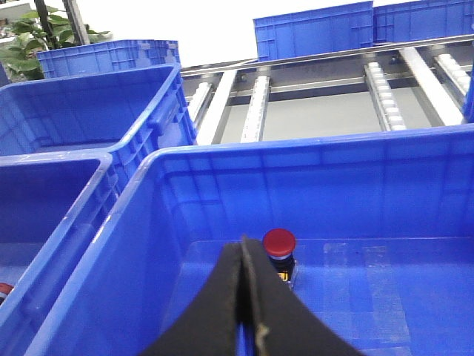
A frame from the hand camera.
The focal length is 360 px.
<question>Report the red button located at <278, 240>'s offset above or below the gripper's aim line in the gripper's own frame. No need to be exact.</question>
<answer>The TCP, moving up or down in the tool frame to center on the red button located at <278, 240>, needs to go 146 mm down.</answer>
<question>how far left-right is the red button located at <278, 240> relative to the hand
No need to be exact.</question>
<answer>47 mm right to line up with the red button located at <278, 240>.</answer>
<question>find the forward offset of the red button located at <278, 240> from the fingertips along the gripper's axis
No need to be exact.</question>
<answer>Roughly 255 mm.</answer>
